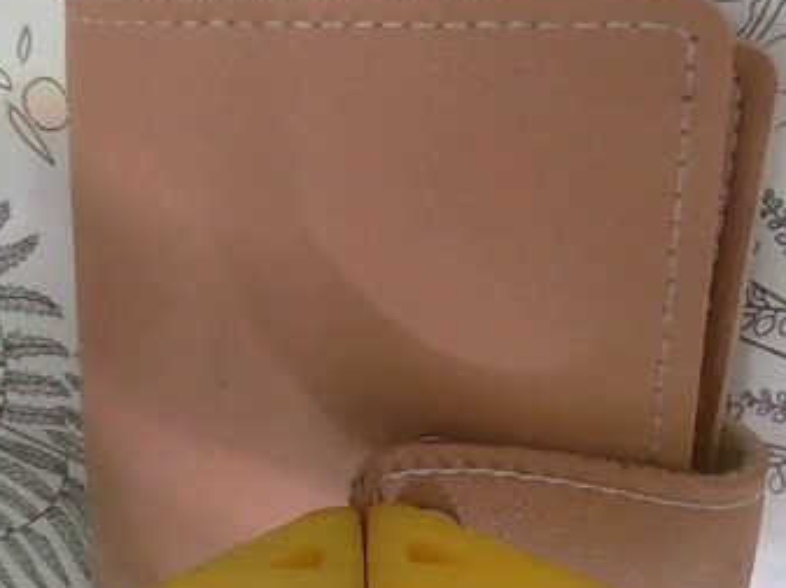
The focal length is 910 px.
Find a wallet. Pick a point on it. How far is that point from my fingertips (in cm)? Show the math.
Where the fingertips would meet: pixel (363, 554), depth ~ 9.3 cm
Wallet: pixel (416, 243), depth ~ 9.4 cm
Forward = object depth - fingertip depth = 9.4 - 9.3 = 0.1 cm
Right of the fingertips ~ 0.5 cm
Down from the fingertips ~ -3.2 cm
Distance = sqrt(forward**2 + right**2 + down**2) = sqrt(0.1**2 + 0.5**2 + (-3.2)**2) = 3.2 cm
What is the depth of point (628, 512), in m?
0.09
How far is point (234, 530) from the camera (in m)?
0.11
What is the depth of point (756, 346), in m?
0.10
